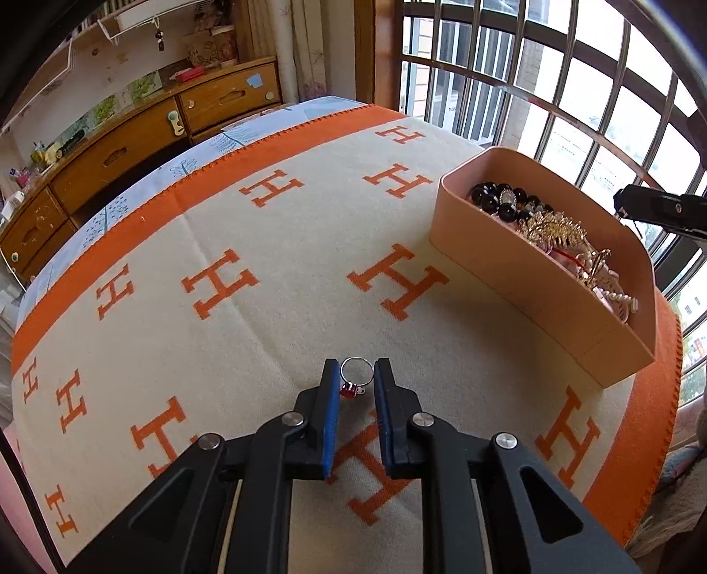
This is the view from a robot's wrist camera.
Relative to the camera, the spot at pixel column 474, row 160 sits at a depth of 173 mm.
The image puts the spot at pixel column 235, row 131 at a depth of 325 mm.
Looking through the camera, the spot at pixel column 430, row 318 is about 153 mm away.
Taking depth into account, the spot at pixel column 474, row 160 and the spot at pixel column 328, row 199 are 122 mm apart.
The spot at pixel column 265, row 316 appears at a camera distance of 156 mm.
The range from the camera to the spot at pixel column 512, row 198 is 198 mm.
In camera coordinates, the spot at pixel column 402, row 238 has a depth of 187 mm.
